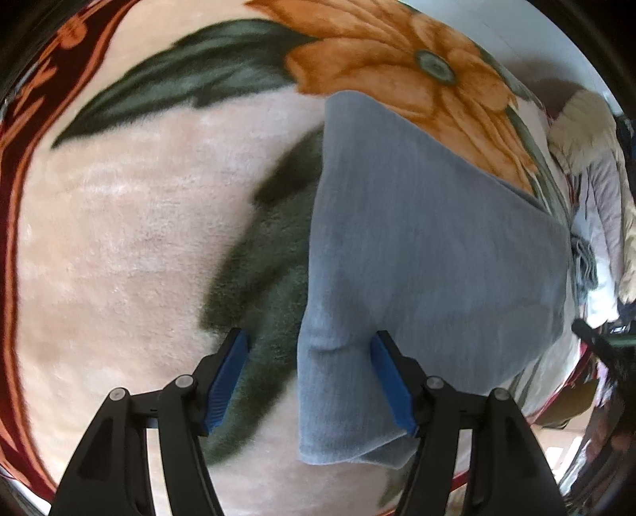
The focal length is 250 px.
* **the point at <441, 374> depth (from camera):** 5 inches
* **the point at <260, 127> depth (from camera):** 5 inches
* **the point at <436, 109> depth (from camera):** 8 inches
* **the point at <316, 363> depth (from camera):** 4 inches
